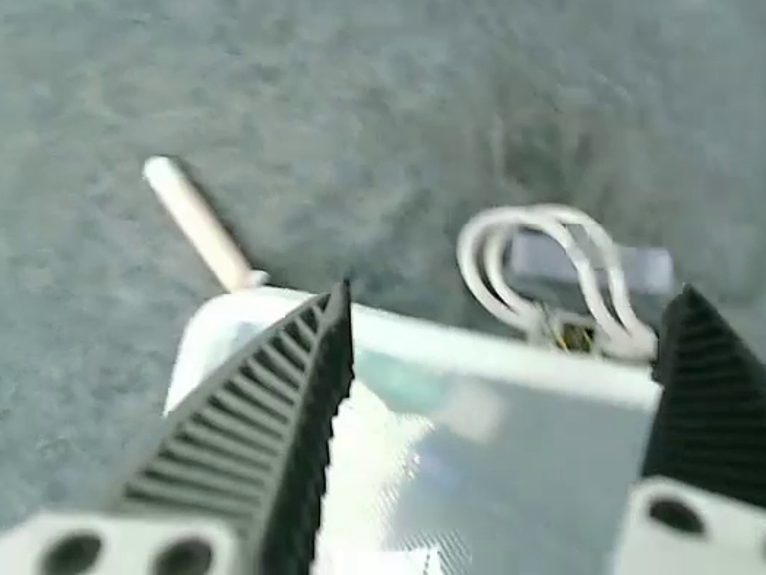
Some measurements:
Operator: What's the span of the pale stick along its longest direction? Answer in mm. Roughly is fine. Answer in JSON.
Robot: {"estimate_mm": 70}
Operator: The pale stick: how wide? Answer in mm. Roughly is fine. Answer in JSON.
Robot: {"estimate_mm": 14}
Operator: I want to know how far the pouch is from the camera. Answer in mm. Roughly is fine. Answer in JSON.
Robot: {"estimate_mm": 252}
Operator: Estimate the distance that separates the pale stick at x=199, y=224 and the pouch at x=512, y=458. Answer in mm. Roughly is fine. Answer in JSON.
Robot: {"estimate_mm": 151}
